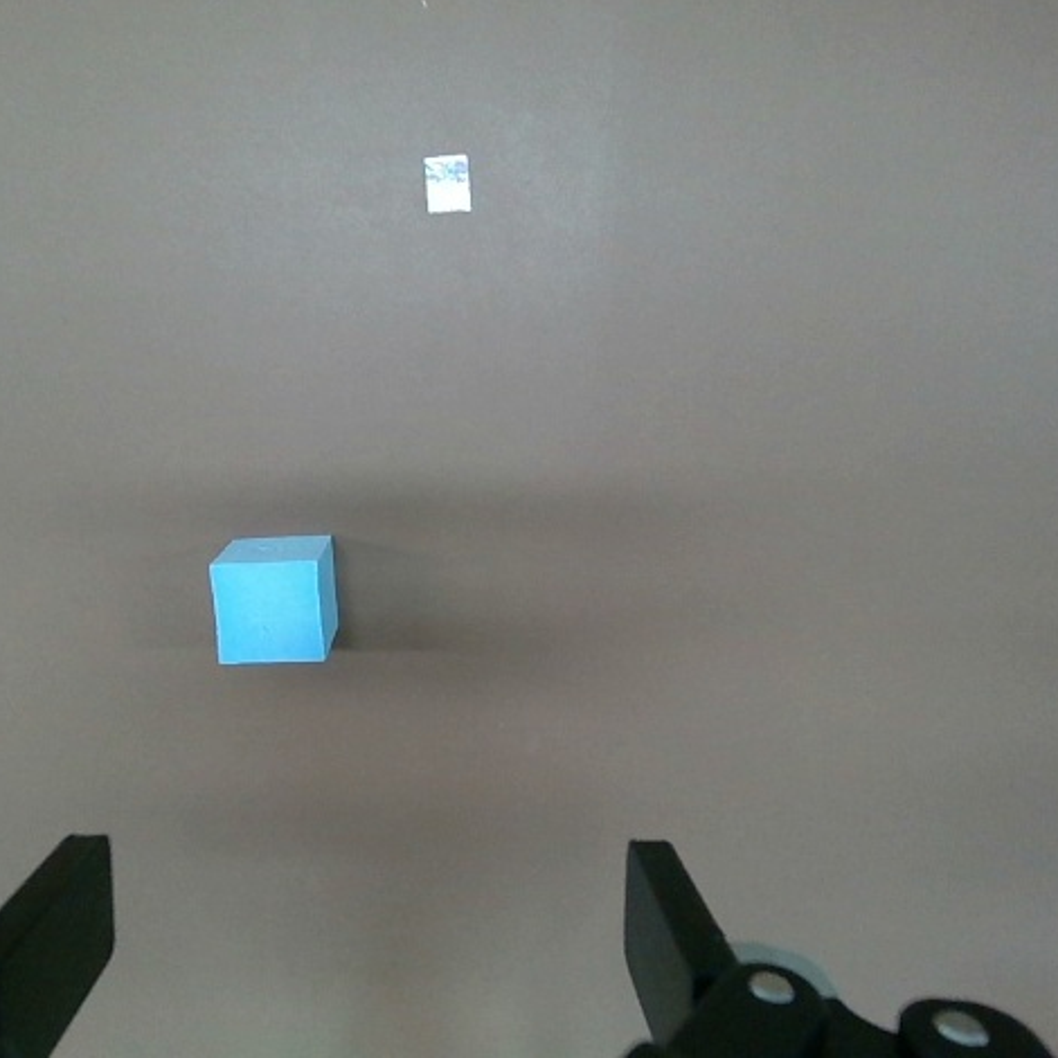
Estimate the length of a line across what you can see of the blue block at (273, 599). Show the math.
Physical size ≈ 7.1 cm
Edges: (271, 539), (276, 661)
Apparent size = √((276 − 271)² + (661 − 539)²) = 122 px
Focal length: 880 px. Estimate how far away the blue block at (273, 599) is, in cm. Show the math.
Distance from the camera = focal length × physical size / apparent size = 880 × 7.1 / 122 = 51.2 cm
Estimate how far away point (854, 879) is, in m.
0.59
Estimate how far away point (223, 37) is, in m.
0.47
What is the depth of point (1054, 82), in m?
0.47
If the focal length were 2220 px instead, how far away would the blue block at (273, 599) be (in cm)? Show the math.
Distance from the camera = focal length × physical size / apparent size = 2220 × 7.1 / 122 = 129.2 cm
